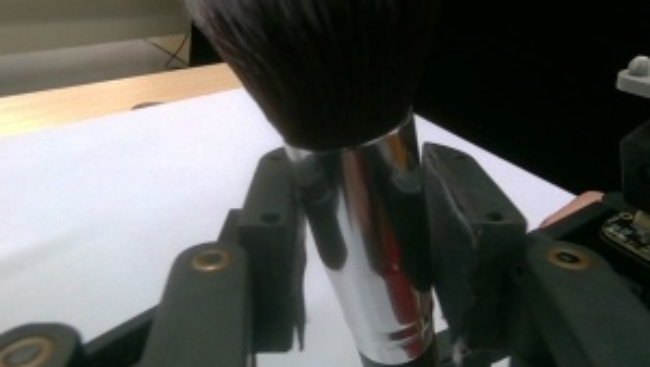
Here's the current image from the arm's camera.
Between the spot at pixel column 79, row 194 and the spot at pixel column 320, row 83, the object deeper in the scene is the spot at pixel column 79, row 194.
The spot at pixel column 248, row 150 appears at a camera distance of 417 mm.
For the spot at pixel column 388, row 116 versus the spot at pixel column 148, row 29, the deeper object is the spot at pixel column 148, row 29.
